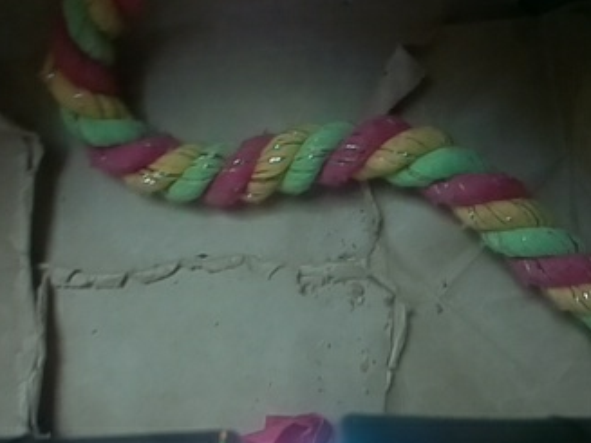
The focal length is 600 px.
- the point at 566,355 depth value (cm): 16.8
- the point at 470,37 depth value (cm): 17.8
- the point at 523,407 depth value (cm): 16.8
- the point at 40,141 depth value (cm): 18.6
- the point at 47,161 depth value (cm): 18.6
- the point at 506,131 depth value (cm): 17.5
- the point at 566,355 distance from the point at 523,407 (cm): 1.9
